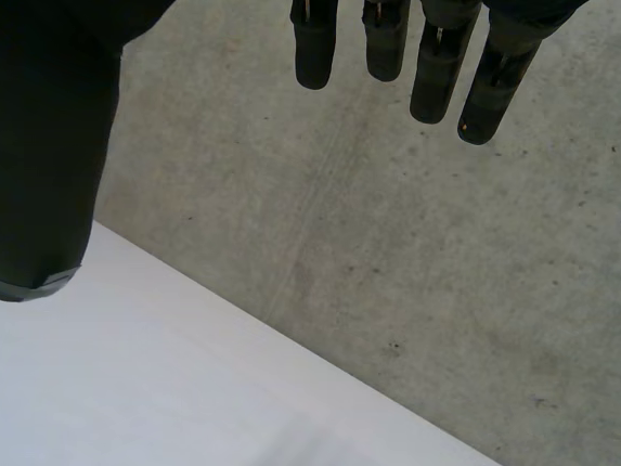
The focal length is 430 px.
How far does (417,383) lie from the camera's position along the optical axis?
63.9 centimetres

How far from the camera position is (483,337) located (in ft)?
1.987

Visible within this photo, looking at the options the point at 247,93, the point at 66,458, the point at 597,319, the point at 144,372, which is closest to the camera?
the point at 66,458

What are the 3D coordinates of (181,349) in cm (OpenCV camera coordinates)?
(-16.2, 14.6, 52.9)

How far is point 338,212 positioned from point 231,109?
26.6cm

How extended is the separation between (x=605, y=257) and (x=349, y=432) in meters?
0.394

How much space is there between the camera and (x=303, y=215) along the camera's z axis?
2.292ft

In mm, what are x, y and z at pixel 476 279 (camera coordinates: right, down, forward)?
(234, 65, 609)

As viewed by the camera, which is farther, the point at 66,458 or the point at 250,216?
the point at 250,216

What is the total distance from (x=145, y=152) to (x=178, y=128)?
8.6 cm

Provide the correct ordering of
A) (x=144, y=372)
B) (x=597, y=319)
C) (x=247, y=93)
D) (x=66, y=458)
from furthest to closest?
(x=247, y=93) > (x=597, y=319) > (x=144, y=372) > (x=66, y=458)

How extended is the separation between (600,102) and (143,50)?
2.486 feet

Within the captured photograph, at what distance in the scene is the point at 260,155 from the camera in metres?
0.725

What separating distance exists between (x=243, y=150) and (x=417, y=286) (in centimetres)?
36.7

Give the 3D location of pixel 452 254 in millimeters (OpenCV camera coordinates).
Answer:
(204, 30, 619)

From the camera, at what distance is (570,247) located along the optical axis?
0.567 metres

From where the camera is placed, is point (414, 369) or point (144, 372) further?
point (414, 369)

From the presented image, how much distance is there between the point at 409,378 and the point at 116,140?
69.7cm

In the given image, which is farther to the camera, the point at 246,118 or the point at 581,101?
the point at 246,118

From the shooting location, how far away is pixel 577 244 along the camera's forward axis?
1.852 feet

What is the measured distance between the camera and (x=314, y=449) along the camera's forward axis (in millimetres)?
453

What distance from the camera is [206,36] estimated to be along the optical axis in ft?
2.486

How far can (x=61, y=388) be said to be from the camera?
0.378 meters
